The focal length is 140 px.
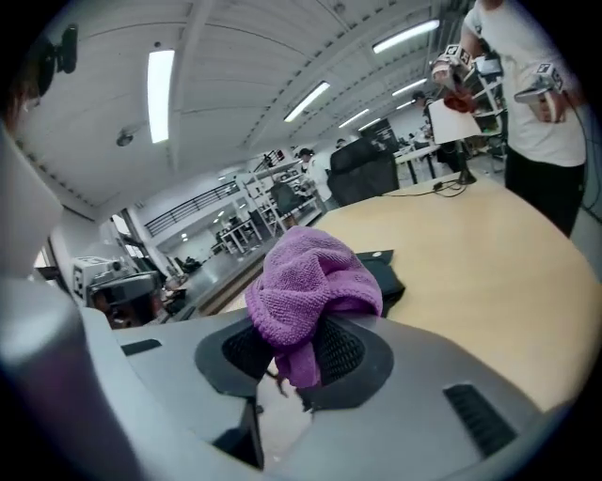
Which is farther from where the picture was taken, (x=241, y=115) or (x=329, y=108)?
(x=329, y=108)

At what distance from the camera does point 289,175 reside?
3.989 meters

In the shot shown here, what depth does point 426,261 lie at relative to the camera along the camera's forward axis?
25.3 cm

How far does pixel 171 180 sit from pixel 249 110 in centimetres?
223.0

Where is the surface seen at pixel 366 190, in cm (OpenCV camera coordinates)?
(48.2, -32.9, 92.9)

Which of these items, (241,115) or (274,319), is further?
(241,115)

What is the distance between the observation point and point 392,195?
706 millimetres

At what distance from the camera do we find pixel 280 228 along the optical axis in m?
3.823

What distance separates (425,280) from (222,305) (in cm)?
284.7

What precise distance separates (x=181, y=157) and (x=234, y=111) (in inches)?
53.98

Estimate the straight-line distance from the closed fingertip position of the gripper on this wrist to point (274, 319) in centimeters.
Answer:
3.5

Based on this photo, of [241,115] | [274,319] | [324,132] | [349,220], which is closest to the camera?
[274,319]

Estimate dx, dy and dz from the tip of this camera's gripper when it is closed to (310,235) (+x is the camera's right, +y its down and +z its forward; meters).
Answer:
(0.017, -0.054, 0.008)

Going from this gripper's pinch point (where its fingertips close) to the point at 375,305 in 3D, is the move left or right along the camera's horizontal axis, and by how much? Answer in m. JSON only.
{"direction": "right", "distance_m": 0.061}

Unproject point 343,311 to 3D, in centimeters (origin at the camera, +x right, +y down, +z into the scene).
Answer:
(3.0, 5.1, 8.7)

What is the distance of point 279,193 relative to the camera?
6.573ft

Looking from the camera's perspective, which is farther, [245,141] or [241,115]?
[245,141]

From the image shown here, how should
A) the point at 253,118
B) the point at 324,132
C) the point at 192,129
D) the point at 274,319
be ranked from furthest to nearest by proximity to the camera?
the point at 324,132 → the point at 253,118 → the point at 192,129 → the point at 274,319

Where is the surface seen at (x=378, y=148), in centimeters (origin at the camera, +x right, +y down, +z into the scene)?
(52.6, -57.7, 77.5)

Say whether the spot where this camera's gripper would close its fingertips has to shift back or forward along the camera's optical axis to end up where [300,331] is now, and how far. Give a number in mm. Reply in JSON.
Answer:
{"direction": "back", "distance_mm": 33}

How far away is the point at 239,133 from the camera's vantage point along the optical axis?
104.72 inches

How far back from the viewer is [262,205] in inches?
138.80

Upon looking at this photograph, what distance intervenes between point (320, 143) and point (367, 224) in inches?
224.67

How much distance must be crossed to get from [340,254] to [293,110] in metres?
3.331

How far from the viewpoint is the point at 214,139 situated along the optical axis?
7.670 feet

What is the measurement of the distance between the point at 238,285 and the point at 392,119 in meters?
7.560

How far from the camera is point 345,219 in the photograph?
77.4 centimetres
